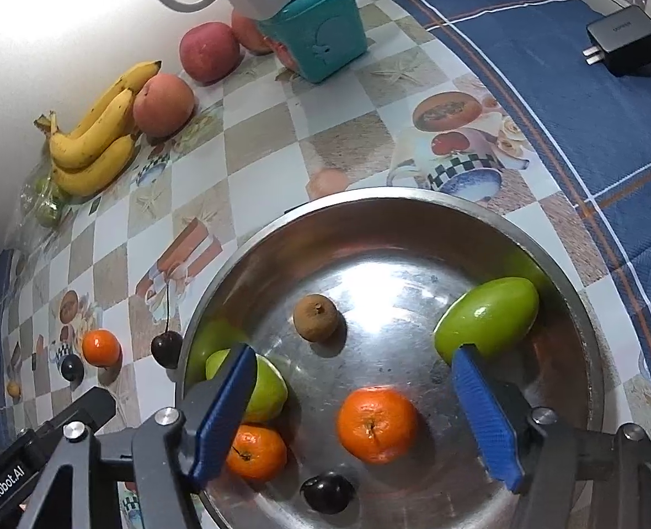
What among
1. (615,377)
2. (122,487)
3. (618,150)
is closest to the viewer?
(615,377)

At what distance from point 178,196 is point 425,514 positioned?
1.036ft

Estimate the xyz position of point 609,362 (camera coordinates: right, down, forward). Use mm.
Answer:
(155, 55, 132)

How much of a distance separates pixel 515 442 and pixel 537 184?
179 mm

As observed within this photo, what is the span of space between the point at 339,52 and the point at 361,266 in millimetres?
197

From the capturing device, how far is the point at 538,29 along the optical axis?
219mm

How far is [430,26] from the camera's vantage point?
0.26 meters

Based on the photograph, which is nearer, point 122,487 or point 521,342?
point 521,342

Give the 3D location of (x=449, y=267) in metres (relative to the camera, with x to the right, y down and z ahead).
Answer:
(0.070, 0.002, 0.183)

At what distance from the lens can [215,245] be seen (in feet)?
0.84

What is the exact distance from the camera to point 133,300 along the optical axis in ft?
0.90

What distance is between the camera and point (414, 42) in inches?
10.16

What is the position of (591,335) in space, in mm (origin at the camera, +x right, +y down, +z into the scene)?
(121, 34, 118)

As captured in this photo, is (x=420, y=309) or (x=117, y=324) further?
(x=117, y=324)

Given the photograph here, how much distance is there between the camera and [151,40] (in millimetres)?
339

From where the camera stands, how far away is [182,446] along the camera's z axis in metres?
0.07

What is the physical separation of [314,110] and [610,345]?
0.28m

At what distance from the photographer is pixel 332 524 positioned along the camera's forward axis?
0.523 feet

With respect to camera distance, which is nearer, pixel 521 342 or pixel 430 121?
pixel 521 342

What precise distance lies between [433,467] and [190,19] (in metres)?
0.52

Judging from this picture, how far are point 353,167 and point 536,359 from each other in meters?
0.17

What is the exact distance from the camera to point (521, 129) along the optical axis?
0.20 metres

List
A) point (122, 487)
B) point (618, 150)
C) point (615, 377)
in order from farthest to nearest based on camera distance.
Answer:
point (122, 487) → point (618, 150) → point (615, 377)
